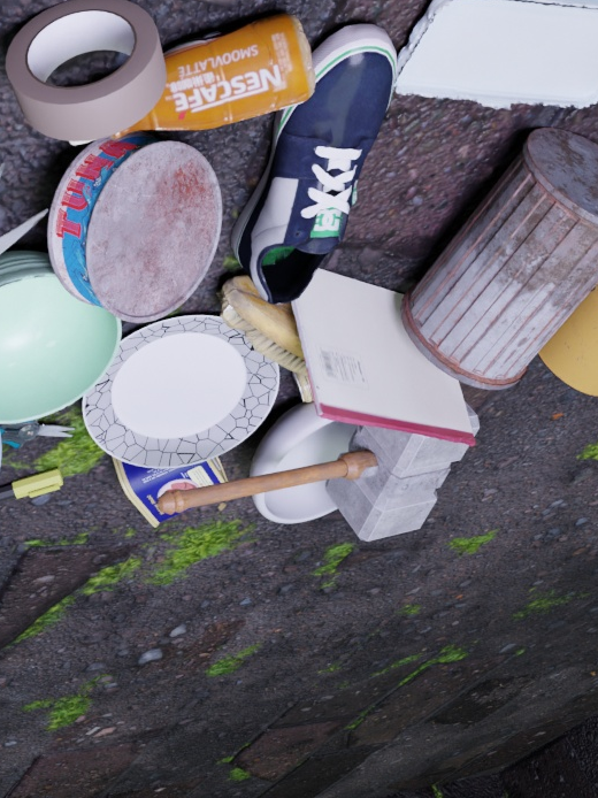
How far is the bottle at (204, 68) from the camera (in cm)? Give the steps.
Edge pixels: (117, 133), (313, 68)
Physical size parallel to the image plane ≈ 13.7 cm
Size in the image = √((313 − 117)² + (133 − 68)²) = 206 px
Focal length ≈ 1060 px
Depth = focal length × physical size ÷ size in the image = 1060 × 13.7 ÷ 206 = 70.5 cm
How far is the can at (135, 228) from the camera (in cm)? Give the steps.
Edge pixels: (137, 133), (137, 324)
Physical size parallel to the image plane ≈ 13.6 cm
Size in the image = 324 − 133 = 191 px
Depth = focal length × physical size ÷ size in the image = 1060 × 13.6 ÷ 191 = 75.5 cm
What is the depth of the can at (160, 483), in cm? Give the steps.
Edge pixels: (117, 478), (227, 478)
Physical size parallel to the image plane ≈ 11.6 cm
Size in the image = 227 − 117 = 110 px
Depth = focal length × physical size ÷ size in the image = 1060 × 11.6 ÷ 110 = 111.8 cm
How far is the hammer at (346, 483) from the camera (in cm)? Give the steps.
Edge pixels: (164, 493), (418, 528)
Physical size parallel to the image plane ≈ 24.5 cm
Size in the image = √((418 − 164)² + (528 − 493)²) = 256 px
Depth = focal length × physical size ÷ size in the image = 1060 × 24.5 ÷ 256 = 101.4 cm
